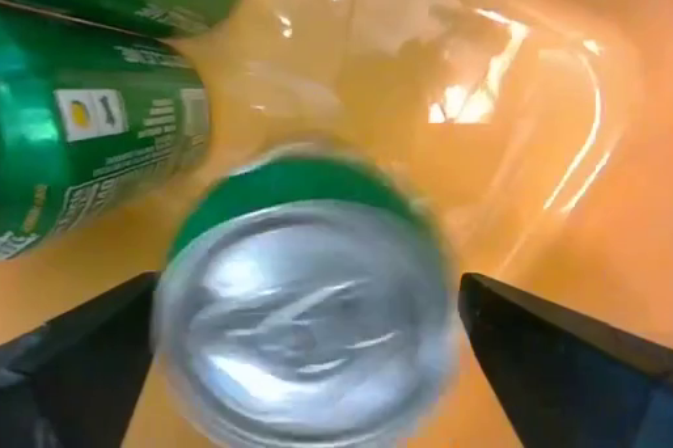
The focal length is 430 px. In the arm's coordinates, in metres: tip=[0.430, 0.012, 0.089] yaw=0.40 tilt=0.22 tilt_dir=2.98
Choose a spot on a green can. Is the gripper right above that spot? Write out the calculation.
Green can: at (308, 309)
Where the gripper would land: (313, 290)
Gap right in the picture ≈ 0.001 m
Gap up in the picture ≈ 0.005 m (measured parallel to the ground, though from here the point appears below the landing spot)
Picture right, in the arm's axes = (cos(yaw), sin(yaw)) = (cos(0.40), sin(0.40)) = (0.921, 0.389)
Picture up, in the arm's axes = (-sin(yaw), cos(yaw)) = (-0.389, 0.921)
Move = gap right × picture right + gap up × picture up = 0.001 × (0.921, 0.389) + 0.005 × (-0.389, 0.921) = (-0.001, 0.005) m
Target = tip + move = (0.430, 0.012) + (-0.001, 0.005) = (0.429, 0.017) m
Length of the move = √((-0.001)² + 0.005²) = 0.005 m
Lined up (within 0.02 m)? 0.005 < 0.02, so yes
